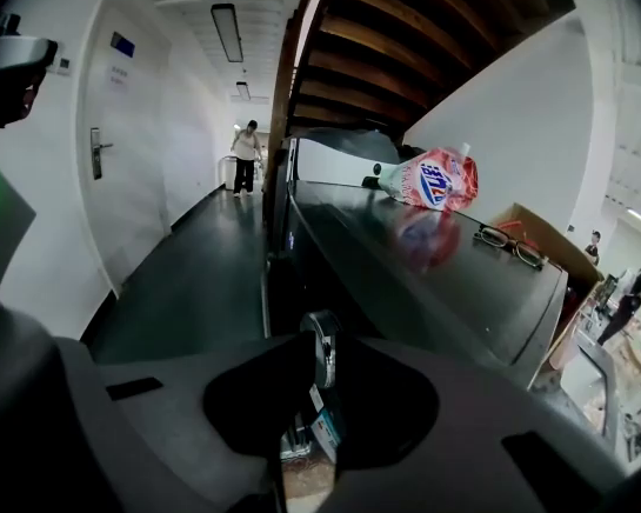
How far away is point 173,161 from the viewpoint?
5.338 feet

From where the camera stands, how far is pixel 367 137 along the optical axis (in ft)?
2.12

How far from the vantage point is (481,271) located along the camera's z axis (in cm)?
15.2

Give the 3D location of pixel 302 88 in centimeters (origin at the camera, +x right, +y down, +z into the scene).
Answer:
(-15.2, -135.8, 110.0)

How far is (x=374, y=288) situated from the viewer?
0.390 feet

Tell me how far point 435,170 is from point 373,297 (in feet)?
1.52

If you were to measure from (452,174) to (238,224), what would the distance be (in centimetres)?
239.5

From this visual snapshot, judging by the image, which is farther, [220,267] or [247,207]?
[247,207]

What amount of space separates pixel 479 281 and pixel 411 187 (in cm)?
35.8

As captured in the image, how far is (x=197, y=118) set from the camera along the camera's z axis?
196.5cm

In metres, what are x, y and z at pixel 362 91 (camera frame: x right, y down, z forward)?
(0.376, -1.482, 1.204)

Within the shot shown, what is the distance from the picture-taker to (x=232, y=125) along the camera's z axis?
3965 millimetres

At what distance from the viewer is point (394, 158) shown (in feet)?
2.49

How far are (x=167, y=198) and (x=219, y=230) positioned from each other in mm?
729

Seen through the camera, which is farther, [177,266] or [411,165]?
[177,266]

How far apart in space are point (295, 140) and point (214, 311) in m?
1.13

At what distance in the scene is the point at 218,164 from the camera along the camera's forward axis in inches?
135.68

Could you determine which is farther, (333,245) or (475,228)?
(475,228)

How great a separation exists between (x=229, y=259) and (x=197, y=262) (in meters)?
0.30

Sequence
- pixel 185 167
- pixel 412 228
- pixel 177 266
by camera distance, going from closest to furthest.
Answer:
pixel 412 228 → pixel 177 266 → pixel 185 167

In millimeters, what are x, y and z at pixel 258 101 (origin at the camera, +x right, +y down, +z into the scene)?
(-1644, -3980, 3539)

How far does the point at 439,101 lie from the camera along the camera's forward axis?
3.554 feet

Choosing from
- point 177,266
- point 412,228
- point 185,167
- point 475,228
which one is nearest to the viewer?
point 412,228
